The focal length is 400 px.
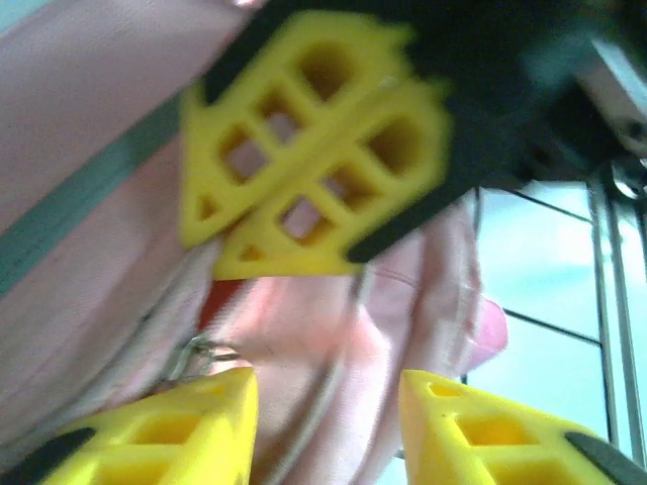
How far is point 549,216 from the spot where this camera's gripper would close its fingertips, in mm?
279

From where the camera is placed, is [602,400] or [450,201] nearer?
[450,201]

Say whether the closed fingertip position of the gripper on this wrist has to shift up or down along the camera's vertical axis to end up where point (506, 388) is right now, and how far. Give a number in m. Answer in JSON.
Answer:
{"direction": "down", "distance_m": 0.052}

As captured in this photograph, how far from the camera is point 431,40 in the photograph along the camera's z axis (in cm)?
6.8

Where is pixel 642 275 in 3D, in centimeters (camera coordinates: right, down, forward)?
(24.4, 2.3, 30.1)

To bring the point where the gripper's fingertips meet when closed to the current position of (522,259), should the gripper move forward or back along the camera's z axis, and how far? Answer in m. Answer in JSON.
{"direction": "forward", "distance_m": 0.188}

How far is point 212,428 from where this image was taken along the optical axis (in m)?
0.064

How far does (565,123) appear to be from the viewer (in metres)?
0.092

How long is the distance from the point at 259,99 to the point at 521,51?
47mm

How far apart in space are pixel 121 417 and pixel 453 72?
0.268ft

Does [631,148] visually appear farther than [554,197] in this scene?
No

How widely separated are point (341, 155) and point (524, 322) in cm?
23.4

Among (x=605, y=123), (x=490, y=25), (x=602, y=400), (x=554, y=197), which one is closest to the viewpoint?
(x=490, y=25)

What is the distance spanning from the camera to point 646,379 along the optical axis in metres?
0.259

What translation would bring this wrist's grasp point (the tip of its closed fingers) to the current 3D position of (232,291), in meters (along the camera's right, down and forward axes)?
(-0.024, -0.023, 0.005)

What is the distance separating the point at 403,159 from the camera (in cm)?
7.8

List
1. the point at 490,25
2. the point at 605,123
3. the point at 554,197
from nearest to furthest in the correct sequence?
the point at 490,25 < the point at 605,123 < the point at 554,197

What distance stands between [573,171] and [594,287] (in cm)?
24.2

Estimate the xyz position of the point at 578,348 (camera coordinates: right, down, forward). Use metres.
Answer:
(0.171, 0.069, 0.263)

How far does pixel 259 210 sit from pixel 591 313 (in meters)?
0.284

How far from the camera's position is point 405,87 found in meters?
0.071

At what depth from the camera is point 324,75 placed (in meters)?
0.079

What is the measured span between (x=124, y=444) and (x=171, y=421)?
0.011 metres

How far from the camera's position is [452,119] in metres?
0.071

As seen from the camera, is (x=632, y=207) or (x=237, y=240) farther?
(x=632, y=207)

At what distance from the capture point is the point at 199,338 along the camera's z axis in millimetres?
90

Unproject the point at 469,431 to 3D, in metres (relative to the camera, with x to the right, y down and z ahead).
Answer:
(0.026, 0.033, 0.070)
